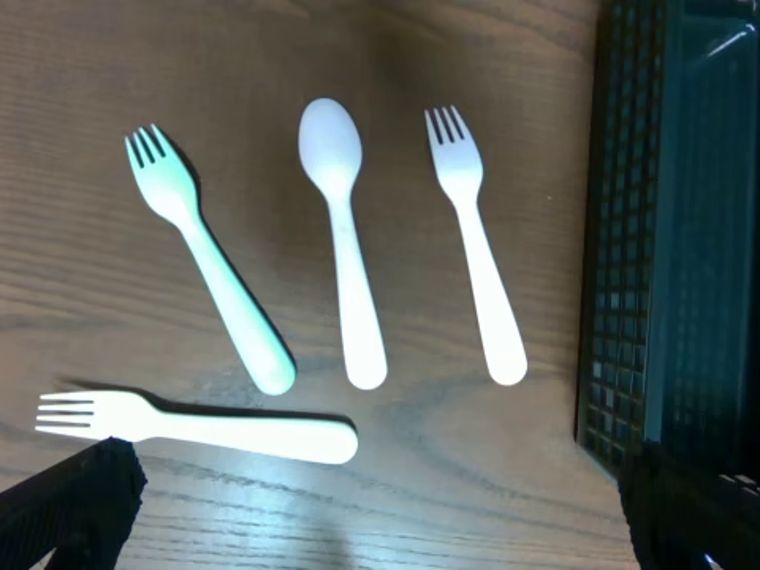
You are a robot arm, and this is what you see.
If we only count the gripper's forward direction, how far is the spoon at <344, 238> from the fingertips?
A. 19.4 cm B. 11.4 cm
A

Tell me the along-axis distance from the gripper's tips to the fork at <231, 301>.
A. 26.8 cm B. 17.2 cm
B

Verify: TCP axis passes within 2 cm of the spoon at <344, 238>.
A. No B. Yes
A

